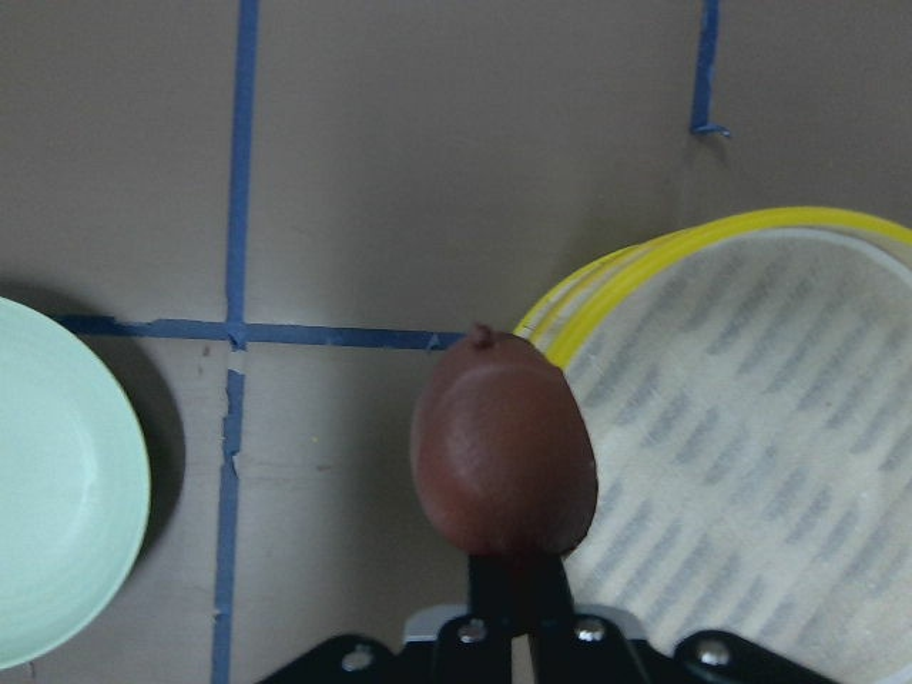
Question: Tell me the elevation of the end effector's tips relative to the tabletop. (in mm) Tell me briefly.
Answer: I'd estimate 212mm.

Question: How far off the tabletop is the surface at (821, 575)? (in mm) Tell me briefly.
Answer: It's 93mm up.

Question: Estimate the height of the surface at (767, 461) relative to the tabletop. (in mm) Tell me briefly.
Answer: It's 91mm up.

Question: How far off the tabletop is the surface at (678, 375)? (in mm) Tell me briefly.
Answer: Its height is 90mm.

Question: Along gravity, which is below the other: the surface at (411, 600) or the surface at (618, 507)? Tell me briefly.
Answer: The surface at (411, 600) is lower.

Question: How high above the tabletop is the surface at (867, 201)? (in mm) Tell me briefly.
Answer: It's 0mm up.

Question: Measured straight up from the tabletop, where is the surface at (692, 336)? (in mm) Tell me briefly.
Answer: Its height is 91mm.

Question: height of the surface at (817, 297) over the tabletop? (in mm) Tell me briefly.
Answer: It's 91mm up.

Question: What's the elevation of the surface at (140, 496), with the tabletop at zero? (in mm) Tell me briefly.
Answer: It's 24mm up.

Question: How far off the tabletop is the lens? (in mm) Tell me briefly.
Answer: The camera is at 366mm.

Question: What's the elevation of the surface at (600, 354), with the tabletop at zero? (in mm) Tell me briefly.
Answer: It's 96mm up.

